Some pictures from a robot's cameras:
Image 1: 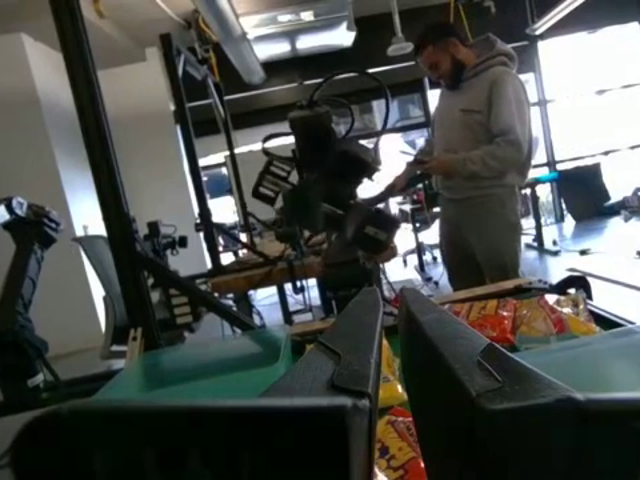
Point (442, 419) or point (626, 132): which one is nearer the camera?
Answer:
That would be point (442, 419).
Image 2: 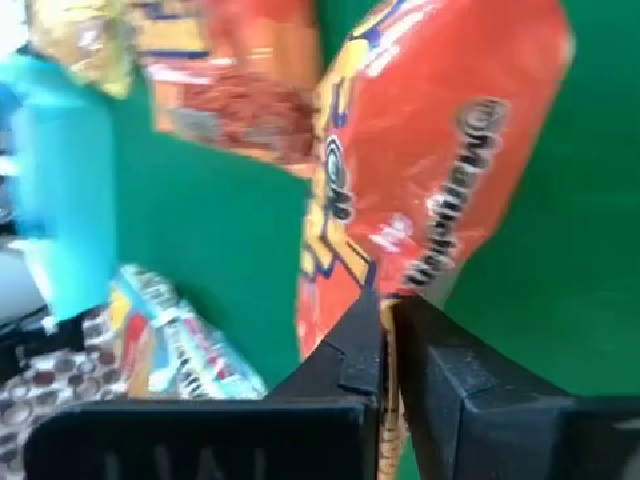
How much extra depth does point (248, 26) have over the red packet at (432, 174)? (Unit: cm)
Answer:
I'd say 10.2 cm.
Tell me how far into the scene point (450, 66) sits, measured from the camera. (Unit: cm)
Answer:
The camera is 7.6 cm from point (450, 66).
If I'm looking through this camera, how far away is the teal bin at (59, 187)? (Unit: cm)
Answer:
It's 46.6 cm away.
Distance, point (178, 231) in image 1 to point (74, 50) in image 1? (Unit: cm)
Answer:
They're about 157.5 cm apart.
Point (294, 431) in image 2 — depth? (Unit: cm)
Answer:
Roughly 3.6 cm from the viewpoint.
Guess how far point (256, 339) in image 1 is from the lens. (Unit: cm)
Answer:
That's 66.1 cm.
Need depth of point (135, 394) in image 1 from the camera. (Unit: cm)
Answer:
About 59.6 cm.
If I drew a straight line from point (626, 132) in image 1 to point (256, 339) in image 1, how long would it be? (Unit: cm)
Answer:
About 524.5 cm.
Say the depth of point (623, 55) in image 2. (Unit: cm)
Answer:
11.1 cm from the camera.
